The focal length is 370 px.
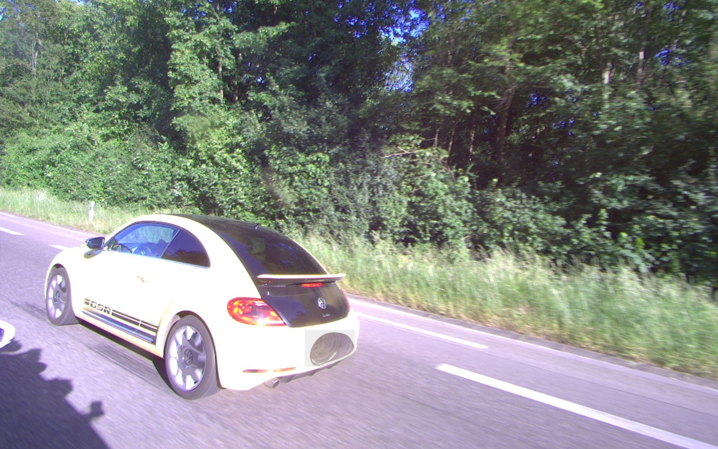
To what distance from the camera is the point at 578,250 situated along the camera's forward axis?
31.9ft

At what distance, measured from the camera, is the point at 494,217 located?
10.7 metres

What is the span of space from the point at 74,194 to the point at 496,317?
25940 mm

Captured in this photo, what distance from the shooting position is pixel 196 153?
18.1 metres

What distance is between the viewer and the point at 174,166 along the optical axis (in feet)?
65.9

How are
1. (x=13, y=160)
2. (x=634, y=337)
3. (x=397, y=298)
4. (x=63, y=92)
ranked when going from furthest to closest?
(x=63, y=92)
(x=13, y=160)
(x=397, y=298)
(x=634, y=337)

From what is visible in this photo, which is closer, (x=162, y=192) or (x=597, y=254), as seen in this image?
(x=597, y=254)

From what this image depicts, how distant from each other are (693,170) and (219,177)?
1643 centimetres

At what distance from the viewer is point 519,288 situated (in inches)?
328

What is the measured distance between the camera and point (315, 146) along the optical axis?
13348 millimetres

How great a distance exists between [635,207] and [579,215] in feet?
5.30

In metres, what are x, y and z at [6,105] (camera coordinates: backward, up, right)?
(-33.27, 11.20, -31.96)

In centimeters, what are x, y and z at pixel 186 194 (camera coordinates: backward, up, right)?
(-1801, 190, -850)

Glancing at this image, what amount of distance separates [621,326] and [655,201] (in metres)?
5.93

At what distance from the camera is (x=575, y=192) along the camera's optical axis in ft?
37.4

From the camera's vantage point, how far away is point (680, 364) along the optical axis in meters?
5.86

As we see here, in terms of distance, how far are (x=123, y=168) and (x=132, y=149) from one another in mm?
1477

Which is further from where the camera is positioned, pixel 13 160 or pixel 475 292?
pixel 13 160

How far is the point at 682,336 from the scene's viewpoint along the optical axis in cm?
635

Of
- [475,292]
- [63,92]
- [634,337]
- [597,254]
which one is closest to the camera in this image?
[634,337]

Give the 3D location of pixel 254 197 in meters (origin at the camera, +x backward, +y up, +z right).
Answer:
(-14.79, 1.43, -4.26)

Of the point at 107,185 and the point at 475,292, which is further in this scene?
the point at 107,185

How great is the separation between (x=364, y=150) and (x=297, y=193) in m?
2.95
